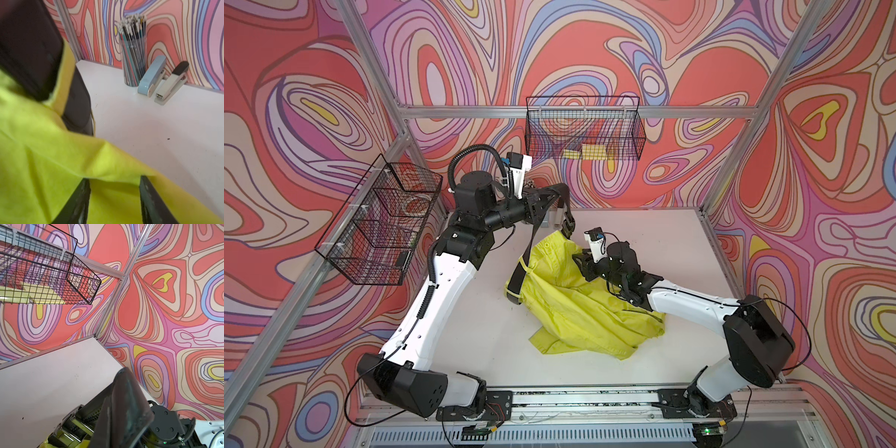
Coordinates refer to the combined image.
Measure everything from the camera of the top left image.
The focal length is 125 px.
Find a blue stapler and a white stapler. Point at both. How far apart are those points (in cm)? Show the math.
Blue stapler: pixel (151, 75), depth ≈ 40.1 cm
White stapler: pixel (171, 83), depth ≈ 38.1 cm
Difference across the image ≈ 6.1 cm
Depth difference = 40.1 − 38.1 = 2.0 cm
Distance = √(difference across the image² + depth difference²) = √(6.1² + 2.0²) = 6.4 cm
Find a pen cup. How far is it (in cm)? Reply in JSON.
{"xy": [134, 52], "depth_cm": 37.6}
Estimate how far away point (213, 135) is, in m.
0.30
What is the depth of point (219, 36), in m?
0.33
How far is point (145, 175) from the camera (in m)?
0.09
